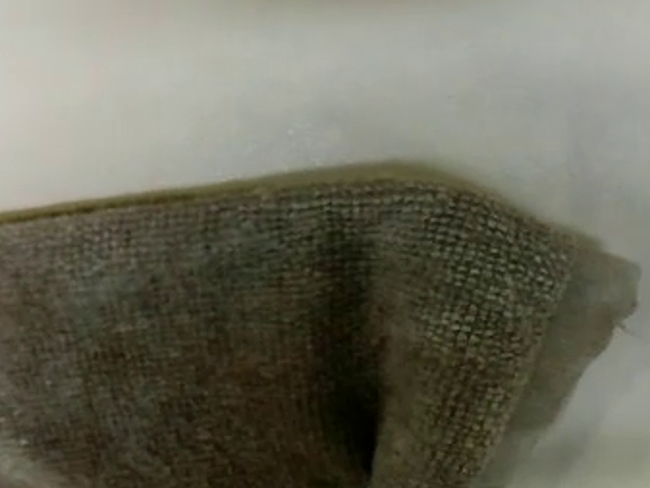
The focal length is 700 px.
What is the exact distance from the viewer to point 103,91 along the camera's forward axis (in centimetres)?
13.3

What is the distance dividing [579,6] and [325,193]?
0.201 feet

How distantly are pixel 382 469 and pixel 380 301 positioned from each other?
0.103 ft

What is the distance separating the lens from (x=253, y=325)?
0.135 meters

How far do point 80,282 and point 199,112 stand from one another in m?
0.041

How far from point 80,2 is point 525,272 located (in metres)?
0.099

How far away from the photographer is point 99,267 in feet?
0.442

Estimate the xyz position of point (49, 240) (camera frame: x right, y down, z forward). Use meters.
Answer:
(-0.055, -0.002, 0.135)

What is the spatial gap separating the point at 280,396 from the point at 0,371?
0.062 metres

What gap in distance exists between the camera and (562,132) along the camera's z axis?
0.131m

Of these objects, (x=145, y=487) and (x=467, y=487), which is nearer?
(x=467, y=487)

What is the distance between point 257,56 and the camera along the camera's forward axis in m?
0.130

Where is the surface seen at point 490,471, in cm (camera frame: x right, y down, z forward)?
(3.7, 5.1, 15.1)

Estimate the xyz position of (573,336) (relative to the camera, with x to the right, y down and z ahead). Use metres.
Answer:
(0.050, 0.018, 0.135)

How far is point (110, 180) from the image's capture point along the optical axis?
0.137 metres

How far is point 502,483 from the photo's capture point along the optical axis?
0.497 feet

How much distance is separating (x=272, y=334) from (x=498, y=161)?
0.181 feet

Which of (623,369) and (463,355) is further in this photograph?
(623,369)

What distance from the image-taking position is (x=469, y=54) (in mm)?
129

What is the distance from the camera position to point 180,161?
0.446 ft
